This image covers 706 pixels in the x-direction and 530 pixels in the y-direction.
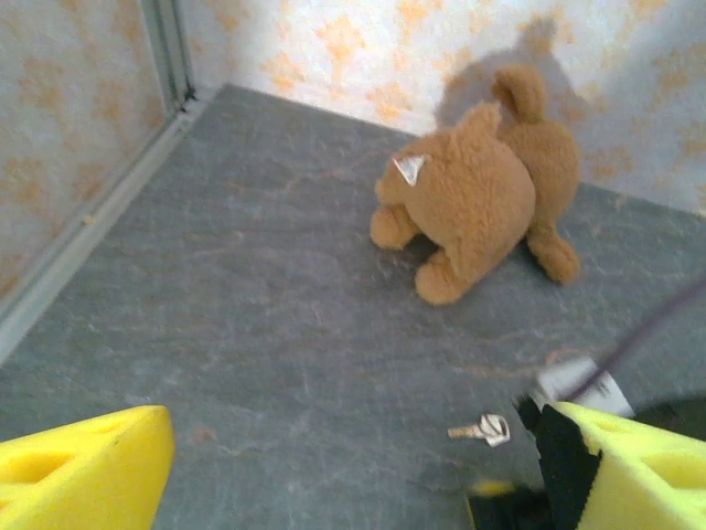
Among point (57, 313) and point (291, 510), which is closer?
point (291, 510)

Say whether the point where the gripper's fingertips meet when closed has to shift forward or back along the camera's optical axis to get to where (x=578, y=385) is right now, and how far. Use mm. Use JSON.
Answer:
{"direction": "forward", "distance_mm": 148}

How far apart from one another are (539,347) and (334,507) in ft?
0.784

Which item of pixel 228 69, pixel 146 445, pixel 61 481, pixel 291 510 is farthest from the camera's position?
pixel 228 69

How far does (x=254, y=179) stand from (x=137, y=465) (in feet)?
1.437

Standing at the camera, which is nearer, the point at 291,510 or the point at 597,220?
the point at 291,510

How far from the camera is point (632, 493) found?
63mm

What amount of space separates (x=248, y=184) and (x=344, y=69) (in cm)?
19.2

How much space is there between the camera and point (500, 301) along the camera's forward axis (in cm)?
43.9

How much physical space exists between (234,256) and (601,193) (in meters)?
0.469

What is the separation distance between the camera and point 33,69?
0.383 m

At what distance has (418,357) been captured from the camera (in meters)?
0.392

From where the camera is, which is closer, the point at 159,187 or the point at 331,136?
the point at 159,187

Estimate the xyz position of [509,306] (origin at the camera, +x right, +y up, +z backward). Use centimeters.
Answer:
(16.3, -4.1, -43.7)

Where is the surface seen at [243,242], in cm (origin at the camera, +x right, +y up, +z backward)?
(-10.6, 2.4, -44.0)

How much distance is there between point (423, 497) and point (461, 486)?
0.107 ft

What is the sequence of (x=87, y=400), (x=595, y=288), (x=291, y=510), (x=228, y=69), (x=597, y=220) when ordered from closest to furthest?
(x=291, y=510), (x=87, y=400), (x=595, y=288), (x=597, y=220), (x=228, y=69)

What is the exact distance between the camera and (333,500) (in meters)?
0.317

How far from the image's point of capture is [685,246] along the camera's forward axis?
20.59 inches

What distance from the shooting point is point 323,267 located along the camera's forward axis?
435 mm

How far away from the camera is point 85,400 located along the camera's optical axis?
0.334 m

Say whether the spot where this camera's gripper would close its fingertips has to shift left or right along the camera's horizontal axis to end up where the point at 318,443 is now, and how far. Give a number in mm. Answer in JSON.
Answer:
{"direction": "left", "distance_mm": 24}

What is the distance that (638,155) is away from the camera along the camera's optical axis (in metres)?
0.523

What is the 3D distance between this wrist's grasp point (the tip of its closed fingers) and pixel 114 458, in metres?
0.046

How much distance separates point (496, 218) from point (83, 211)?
0.427 metres

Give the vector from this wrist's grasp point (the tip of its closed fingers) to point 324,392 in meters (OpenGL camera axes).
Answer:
(-0.020, -0.071, -0.269)

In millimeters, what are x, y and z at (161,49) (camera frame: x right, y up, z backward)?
(-232, 271, -538)
